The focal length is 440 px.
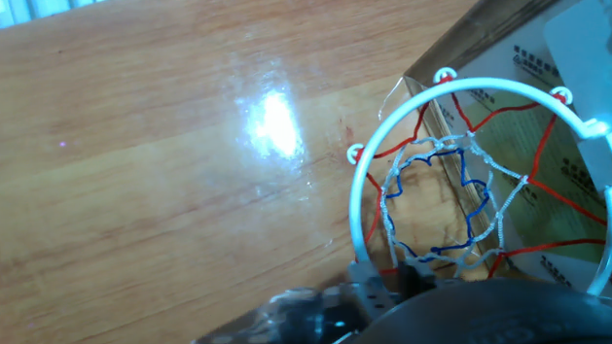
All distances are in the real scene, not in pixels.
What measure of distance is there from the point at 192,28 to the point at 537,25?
349 millimetres

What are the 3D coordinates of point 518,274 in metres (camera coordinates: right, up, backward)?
(0.216, -0.105, -0.448)

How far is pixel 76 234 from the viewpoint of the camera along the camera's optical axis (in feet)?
1.585

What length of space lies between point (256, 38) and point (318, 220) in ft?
0.692

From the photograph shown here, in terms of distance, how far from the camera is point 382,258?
481 mm

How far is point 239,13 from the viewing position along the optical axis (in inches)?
19.13

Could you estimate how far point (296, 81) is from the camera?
1.590 ft

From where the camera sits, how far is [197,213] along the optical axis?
483mm

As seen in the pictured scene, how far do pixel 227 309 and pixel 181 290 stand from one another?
5.4 cm

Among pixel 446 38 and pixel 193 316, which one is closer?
pixel 446 38

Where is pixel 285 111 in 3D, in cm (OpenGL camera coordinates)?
(-2.2, 6.7, -48.4)

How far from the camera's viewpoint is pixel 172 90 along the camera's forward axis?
0.485 metres

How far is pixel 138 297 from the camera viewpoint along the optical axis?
482 millimetres

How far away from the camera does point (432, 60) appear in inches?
16.09

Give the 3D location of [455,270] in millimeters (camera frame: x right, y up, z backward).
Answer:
(164, -108, -480)

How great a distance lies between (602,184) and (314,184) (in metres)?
0.287

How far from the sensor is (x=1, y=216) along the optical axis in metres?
0.484

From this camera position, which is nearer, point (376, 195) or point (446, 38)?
point (446, 38)

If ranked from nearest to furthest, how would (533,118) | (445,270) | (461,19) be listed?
(533,118), (461,19), (445,270)

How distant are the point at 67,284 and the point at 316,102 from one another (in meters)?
0.336

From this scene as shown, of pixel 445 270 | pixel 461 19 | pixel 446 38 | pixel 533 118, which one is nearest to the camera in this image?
pixel 533 118

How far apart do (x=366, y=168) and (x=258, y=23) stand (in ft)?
1.014

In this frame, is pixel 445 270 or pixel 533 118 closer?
pixel 533 118
